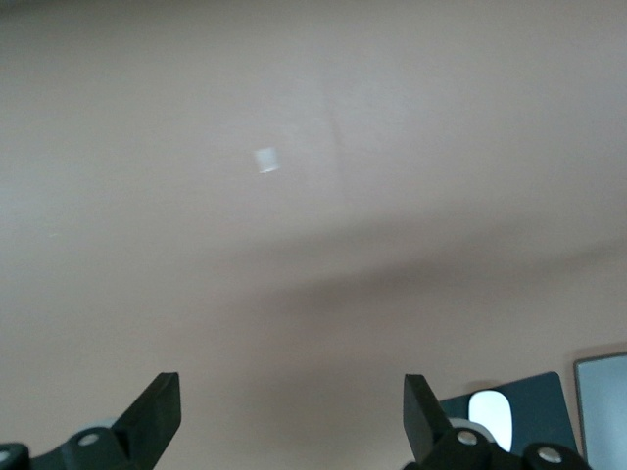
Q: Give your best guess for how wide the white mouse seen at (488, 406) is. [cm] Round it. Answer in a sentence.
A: The breadth of the white mouse seen at (488, 406) is about 5cm.
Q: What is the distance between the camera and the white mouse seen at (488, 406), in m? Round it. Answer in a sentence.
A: From the lens, the white mouse seen at (488, 406) is about 0.54m away.
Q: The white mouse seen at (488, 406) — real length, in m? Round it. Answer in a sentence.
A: Lengthwise, the white mouse seen at (488, 406) comes in at around 0.08m.
